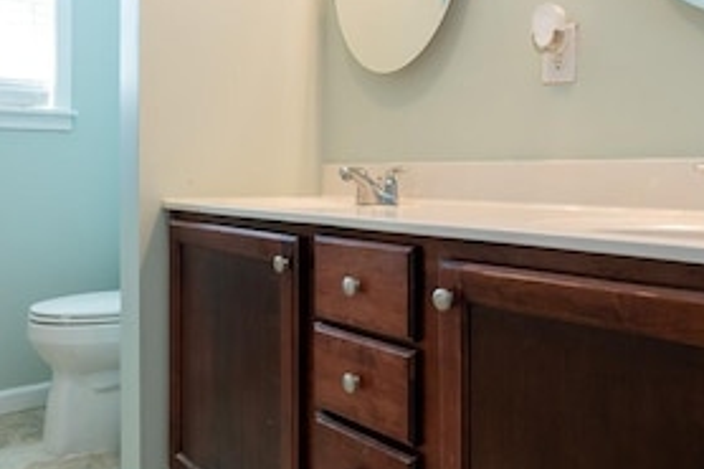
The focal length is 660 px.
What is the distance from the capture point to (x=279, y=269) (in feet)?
4.27

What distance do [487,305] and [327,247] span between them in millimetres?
365

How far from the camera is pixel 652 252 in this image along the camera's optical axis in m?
0.76

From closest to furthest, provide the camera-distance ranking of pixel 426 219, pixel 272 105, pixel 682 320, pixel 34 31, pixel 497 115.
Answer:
1. pixel 682 320
2. pixel 426 219
3. pixel 497 115
4. pixel 272 105
5. pixel 34 31

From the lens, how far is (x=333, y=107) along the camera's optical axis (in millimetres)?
2000

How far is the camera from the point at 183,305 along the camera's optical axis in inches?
65.0

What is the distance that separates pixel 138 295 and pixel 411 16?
1.02m

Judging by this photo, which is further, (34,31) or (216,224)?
(34,31)

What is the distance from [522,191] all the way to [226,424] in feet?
2.78

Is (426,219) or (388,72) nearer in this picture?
(426,219)

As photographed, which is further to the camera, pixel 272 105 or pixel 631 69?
pixel 272 105

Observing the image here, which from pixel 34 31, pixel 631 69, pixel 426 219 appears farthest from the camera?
pixel 34 31

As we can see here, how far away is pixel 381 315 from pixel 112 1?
2.08m

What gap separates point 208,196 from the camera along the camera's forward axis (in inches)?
70.9

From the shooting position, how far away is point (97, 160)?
2604 mm

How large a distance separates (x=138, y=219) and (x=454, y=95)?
0.87 meters

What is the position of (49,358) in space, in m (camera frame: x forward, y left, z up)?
(2.09, 0.96, -0.38)

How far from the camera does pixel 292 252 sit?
1.28 meters

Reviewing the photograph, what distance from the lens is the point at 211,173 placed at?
1.80 m

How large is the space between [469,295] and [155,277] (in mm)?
1019

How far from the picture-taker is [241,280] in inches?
56.4

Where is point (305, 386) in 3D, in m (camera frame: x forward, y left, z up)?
(1.30, 0.09, -0.29)

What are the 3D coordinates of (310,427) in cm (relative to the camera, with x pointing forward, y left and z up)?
(130, 8, -36)
